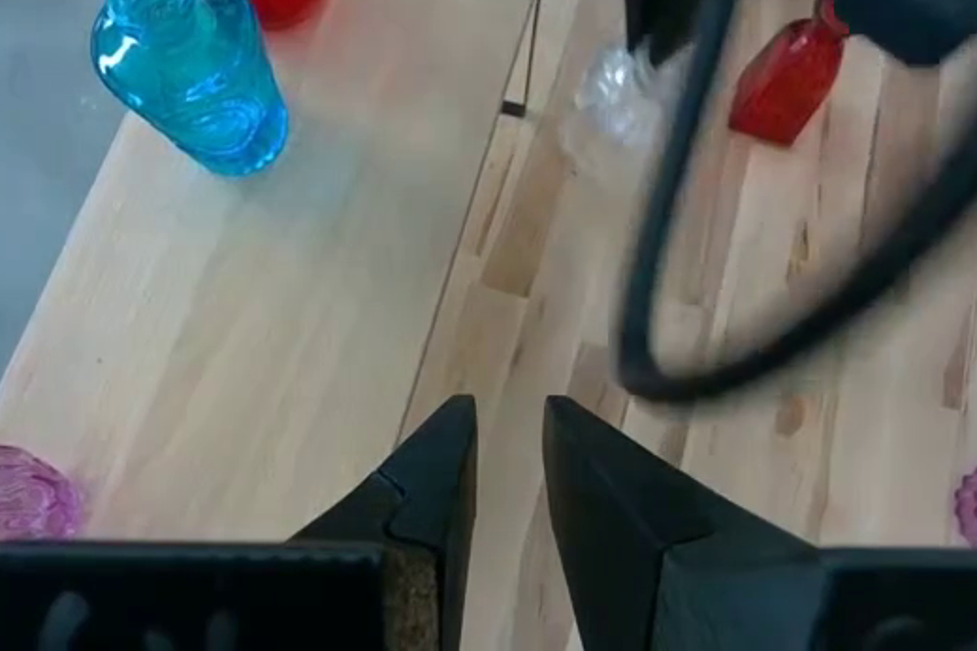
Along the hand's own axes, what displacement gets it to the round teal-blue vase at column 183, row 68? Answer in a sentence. Shift 0.118 meters left, 0.066 meters up and 0.156 meters forward.
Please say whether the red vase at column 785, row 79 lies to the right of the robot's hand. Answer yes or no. yes
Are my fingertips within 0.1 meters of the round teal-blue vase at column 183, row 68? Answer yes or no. no
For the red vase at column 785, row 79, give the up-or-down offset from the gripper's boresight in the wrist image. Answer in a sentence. Shift 0.068 meters up to line up.
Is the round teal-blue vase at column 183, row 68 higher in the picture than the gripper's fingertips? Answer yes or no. Yes.
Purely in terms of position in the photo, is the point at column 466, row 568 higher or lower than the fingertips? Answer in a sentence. In the photo, the point at column 466, row 568 appears lower than the fingertips.
